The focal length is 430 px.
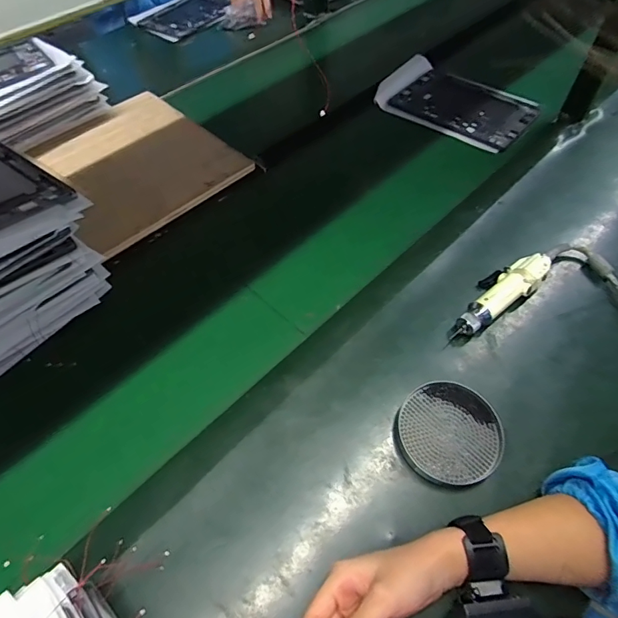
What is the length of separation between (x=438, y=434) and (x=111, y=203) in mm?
577

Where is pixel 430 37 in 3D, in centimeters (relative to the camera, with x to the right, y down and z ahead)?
(31.8, -71.3, 112.6)

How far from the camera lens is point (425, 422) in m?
0.492

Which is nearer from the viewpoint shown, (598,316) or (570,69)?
(598,316)

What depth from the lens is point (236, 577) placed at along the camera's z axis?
0.412 m

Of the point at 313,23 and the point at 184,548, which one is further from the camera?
the point at 313,23

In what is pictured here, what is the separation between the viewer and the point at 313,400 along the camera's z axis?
1.662 feet

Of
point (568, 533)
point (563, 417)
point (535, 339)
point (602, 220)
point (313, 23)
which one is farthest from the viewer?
point (313, 23)

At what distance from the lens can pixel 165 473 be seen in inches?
17.96

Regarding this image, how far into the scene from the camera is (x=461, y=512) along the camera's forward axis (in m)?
0.441

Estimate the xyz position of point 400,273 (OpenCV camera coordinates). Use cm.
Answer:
(13.4, -5.2, 62.5)

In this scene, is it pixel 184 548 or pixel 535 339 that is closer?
pixel 184 548

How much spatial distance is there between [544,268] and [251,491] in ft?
1.555

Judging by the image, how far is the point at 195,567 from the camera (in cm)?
41.3

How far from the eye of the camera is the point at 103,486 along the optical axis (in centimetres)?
49.6

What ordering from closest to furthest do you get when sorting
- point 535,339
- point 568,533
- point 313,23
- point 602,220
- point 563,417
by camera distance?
point 568,533, point 563,417, point 535,339, point 602,220, point 313,23

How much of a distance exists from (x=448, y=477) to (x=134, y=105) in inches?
33.67

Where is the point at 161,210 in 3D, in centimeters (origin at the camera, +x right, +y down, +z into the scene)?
(-23.2, -15.4, 67.3)

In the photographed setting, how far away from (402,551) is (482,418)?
18.4 cm

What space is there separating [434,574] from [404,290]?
13.77 inches

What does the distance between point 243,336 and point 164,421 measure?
0.143 meters

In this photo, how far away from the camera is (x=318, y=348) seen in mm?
549

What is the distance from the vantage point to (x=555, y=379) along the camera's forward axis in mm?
535
